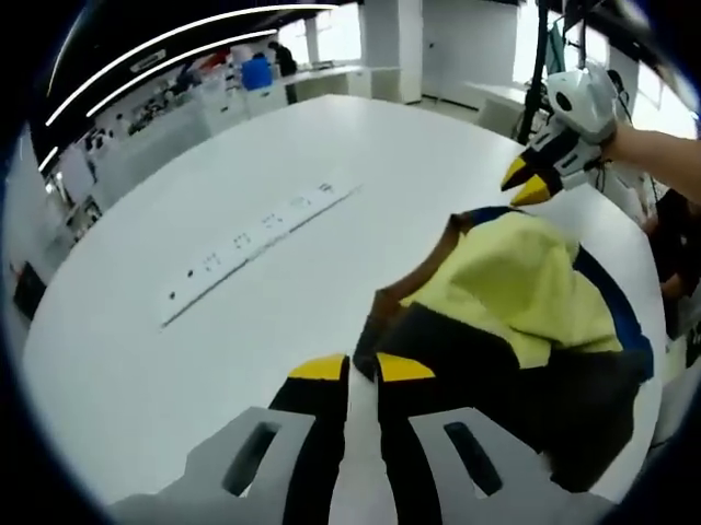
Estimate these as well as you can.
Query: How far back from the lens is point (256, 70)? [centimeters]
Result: about 154 centimeters
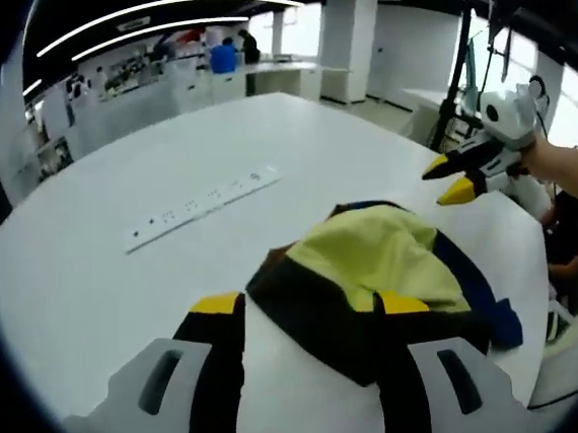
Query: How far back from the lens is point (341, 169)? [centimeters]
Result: about 41 centimeters
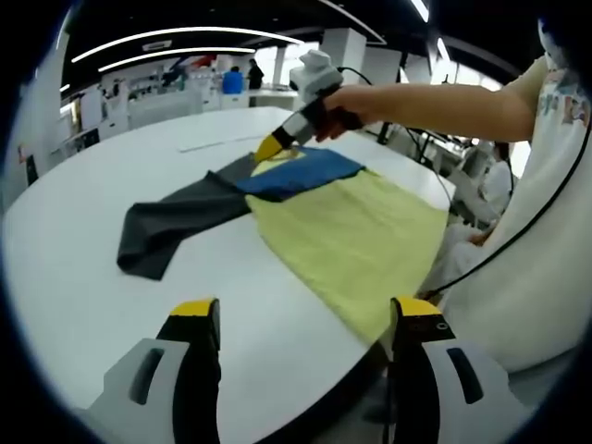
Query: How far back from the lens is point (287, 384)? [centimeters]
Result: about 12 centimeters
